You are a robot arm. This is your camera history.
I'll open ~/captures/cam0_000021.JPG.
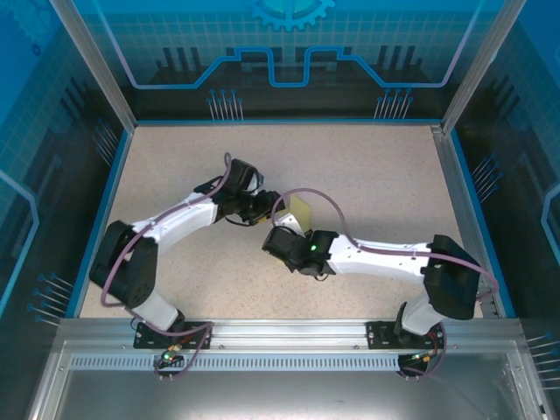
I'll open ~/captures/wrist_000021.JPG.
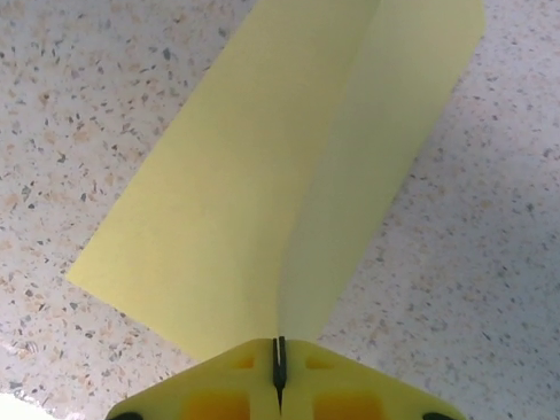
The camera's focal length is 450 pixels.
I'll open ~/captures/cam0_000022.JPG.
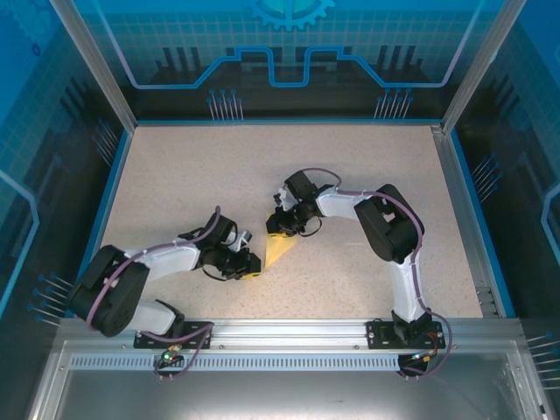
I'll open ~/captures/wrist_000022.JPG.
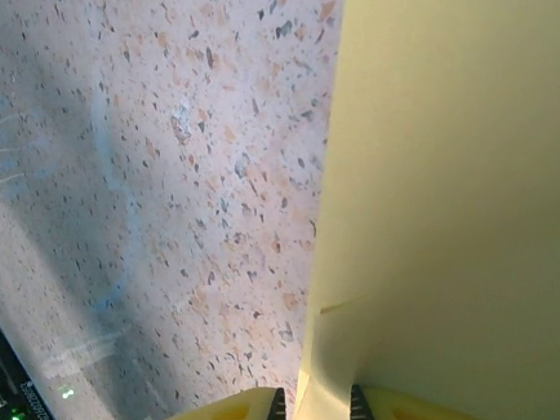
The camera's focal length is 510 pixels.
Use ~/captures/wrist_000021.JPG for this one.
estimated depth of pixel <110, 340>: 17.2 centimeters
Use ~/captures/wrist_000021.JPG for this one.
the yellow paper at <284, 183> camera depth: 19.6 centimeters
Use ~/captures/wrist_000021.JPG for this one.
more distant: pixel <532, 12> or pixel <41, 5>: Pixel <532, 12>
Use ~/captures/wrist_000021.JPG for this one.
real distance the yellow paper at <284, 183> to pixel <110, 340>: 9.4 centimeters
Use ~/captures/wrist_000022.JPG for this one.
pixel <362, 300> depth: 8.0 centimeters
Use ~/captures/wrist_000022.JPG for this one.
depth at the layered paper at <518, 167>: 5.4 centimeters
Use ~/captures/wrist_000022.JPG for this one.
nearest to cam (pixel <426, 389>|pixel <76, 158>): Pixel <426, 389>
